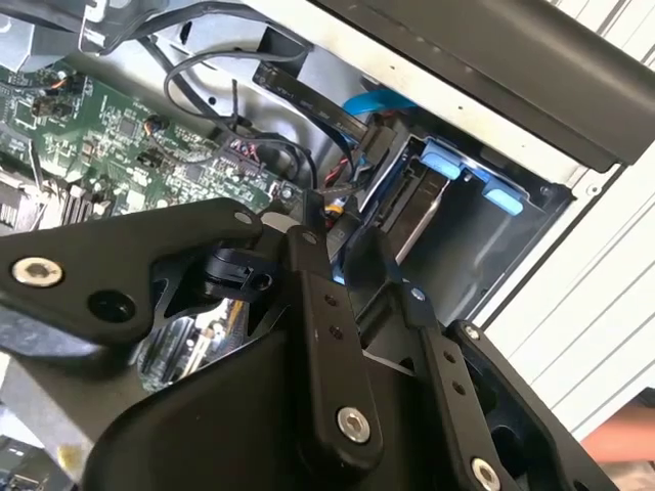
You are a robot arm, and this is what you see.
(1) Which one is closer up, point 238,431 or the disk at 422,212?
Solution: The nearer one is point 238,431.
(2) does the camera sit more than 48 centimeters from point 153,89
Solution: nope
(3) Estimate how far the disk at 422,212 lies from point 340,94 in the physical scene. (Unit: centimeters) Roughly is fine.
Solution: About 8 centimeters.
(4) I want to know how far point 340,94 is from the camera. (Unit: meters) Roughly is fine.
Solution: 0.21 meters.
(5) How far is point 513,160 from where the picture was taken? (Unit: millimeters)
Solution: Around 151 millimeters.
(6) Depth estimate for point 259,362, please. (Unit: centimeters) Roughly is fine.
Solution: 8 centimeters from the camera.
